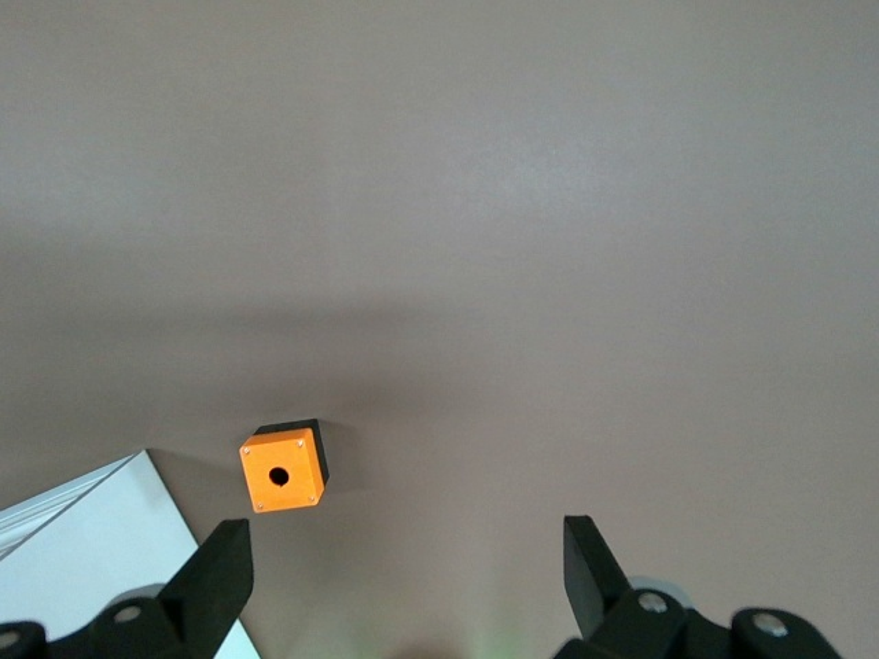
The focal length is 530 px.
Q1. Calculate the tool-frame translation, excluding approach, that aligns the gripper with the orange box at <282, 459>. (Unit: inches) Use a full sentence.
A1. The sideways and vertical offset from the gripper's axis to the orange box at <282, 459> is 6.2in to the left and 4.9in down.

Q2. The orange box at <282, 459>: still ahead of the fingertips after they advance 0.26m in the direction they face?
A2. yes

